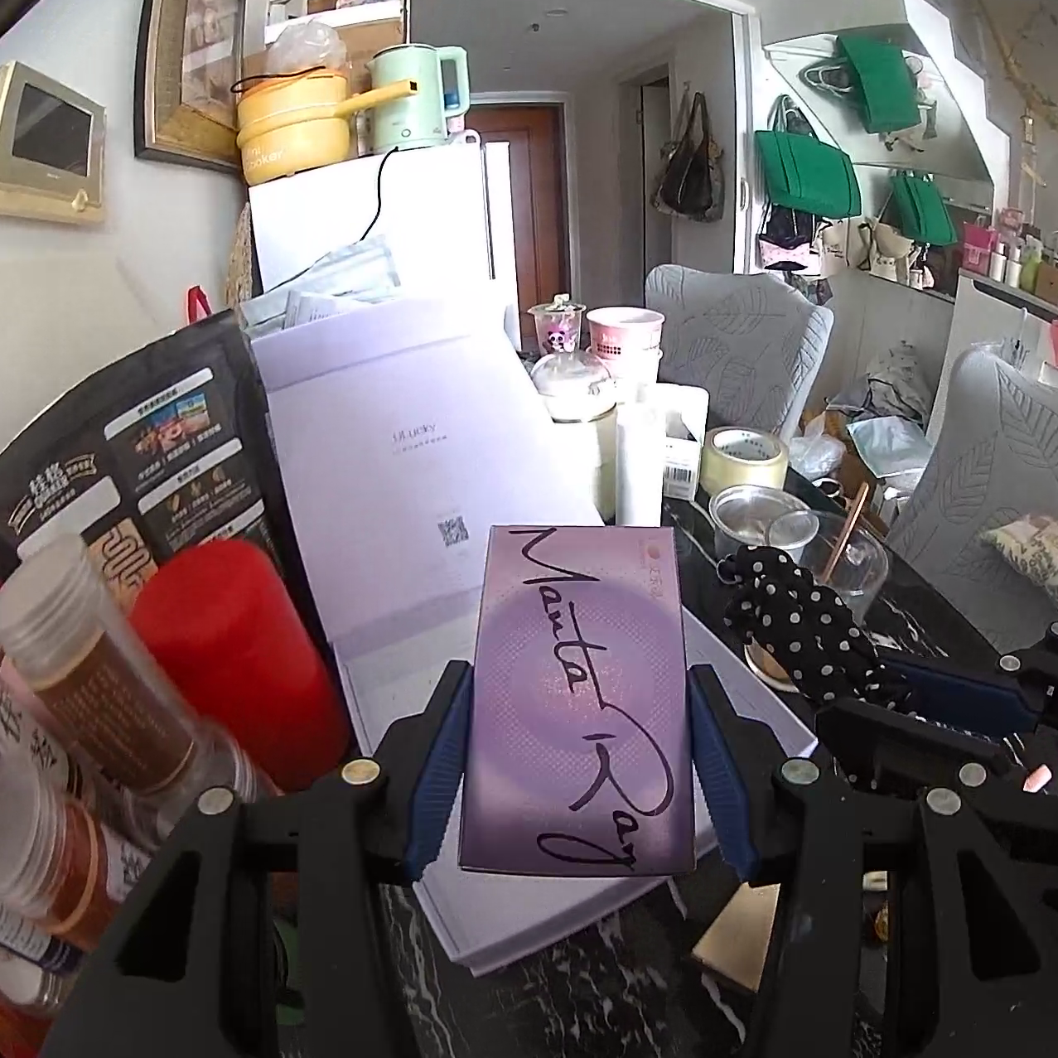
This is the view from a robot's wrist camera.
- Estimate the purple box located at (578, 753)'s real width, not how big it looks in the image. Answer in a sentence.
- The width of the purple box located at (578, 753) is 4.8 cm.
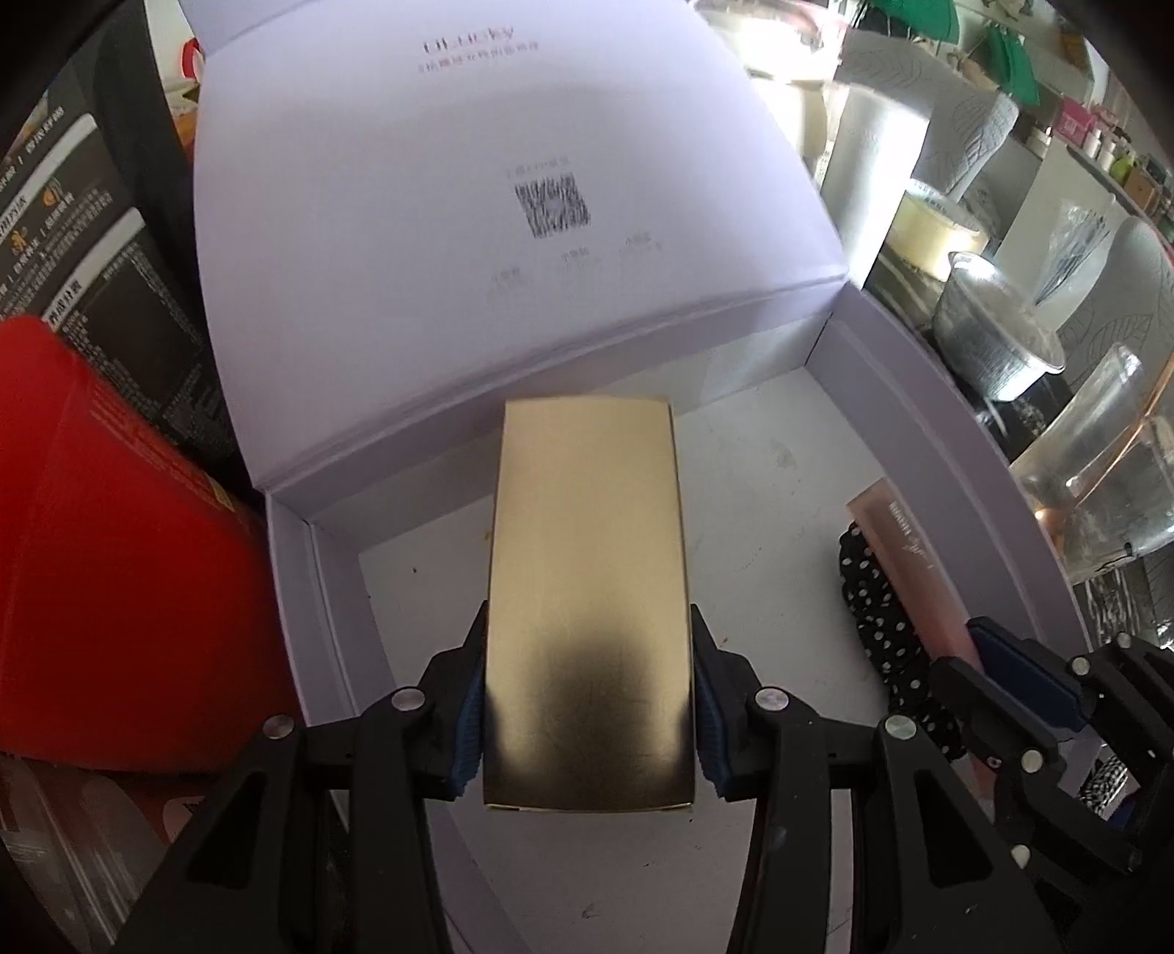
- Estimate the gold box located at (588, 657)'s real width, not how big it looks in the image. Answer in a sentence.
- The width of the gold box located at (588, 657) is 4.6 cm.
